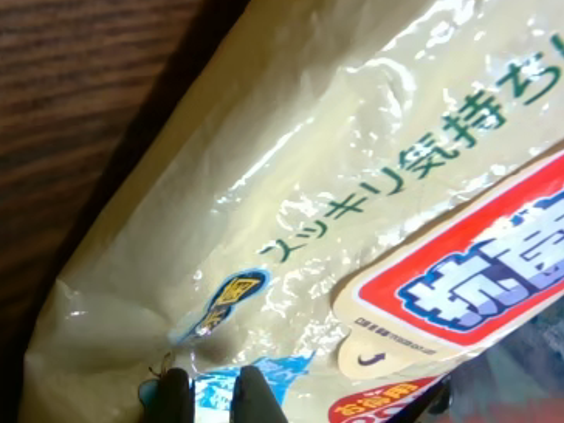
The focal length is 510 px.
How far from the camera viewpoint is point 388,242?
0.292 ft

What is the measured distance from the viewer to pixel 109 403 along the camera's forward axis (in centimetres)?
7.3

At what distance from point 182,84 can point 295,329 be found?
2.11 inches

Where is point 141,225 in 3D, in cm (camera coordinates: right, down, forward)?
(-1.8, 0.2, 6.2)

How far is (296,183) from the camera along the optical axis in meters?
0.07

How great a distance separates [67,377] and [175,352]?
18 millimetres

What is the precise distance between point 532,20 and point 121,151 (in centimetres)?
5.3

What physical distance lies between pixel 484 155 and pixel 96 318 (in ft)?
0.20

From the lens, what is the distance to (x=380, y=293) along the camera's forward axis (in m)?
0.10

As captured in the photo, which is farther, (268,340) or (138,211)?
(268,340)

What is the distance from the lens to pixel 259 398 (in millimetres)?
76

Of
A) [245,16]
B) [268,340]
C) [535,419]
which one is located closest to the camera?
[245,16]

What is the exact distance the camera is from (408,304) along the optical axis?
0.10 m

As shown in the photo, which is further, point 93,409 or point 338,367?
point 338,367

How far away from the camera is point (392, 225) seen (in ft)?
0.28

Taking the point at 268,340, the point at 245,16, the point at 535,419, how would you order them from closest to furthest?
the point at 245,16
the point at 268,340
the point at 535,419

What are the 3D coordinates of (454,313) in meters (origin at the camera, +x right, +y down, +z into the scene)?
(0.036, 0.021, 0.112)

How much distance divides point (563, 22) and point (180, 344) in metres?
0.07

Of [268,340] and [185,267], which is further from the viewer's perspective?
[268,340]

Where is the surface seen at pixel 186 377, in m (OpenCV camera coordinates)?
(-0.016, 0.028, 0.083)

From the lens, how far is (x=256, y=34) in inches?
2.34

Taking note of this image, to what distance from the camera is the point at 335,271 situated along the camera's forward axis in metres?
0.09

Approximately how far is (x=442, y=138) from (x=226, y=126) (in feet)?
0.11
